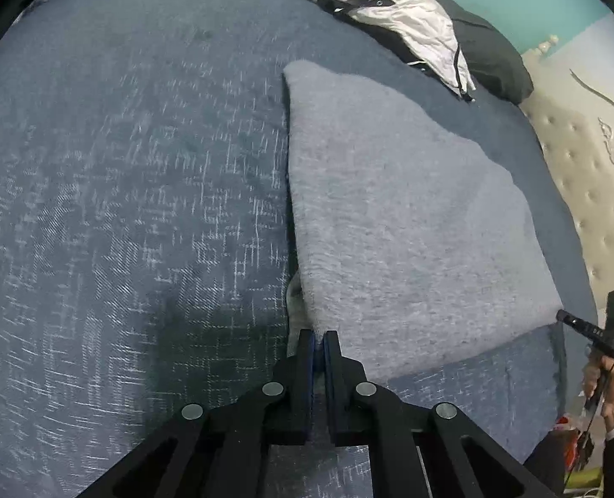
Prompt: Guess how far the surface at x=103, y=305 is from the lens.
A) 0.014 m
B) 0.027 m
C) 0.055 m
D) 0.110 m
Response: D)

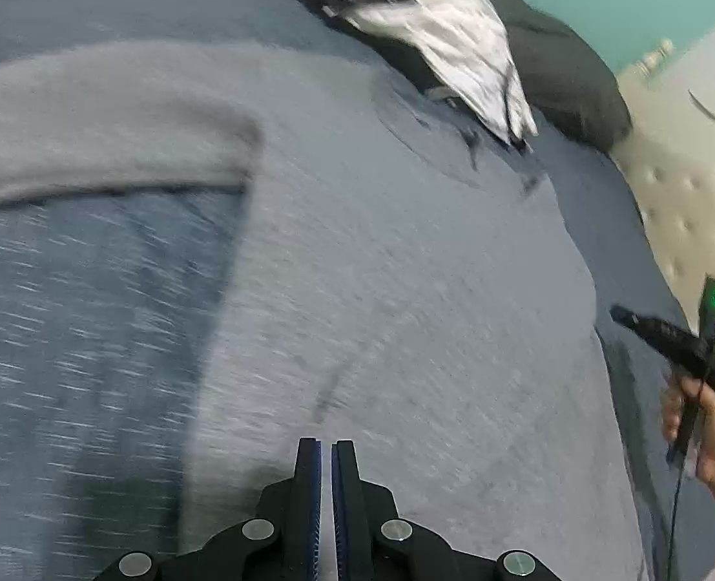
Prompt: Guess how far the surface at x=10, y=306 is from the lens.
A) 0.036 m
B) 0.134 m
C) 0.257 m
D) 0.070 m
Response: B)

